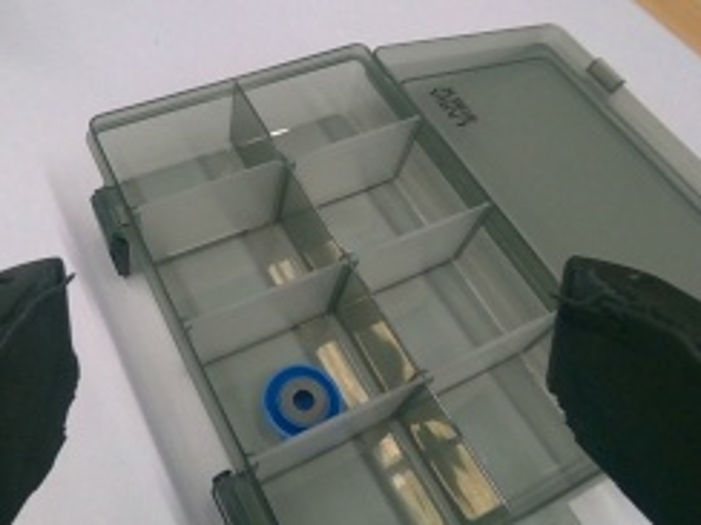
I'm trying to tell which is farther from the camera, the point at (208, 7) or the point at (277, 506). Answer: point at (208, 7)
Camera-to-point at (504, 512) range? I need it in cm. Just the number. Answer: 19.2
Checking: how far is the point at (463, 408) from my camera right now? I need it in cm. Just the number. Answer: 24.9
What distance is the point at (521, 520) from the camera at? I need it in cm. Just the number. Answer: 19.3
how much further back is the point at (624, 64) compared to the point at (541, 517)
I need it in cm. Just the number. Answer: 18.4
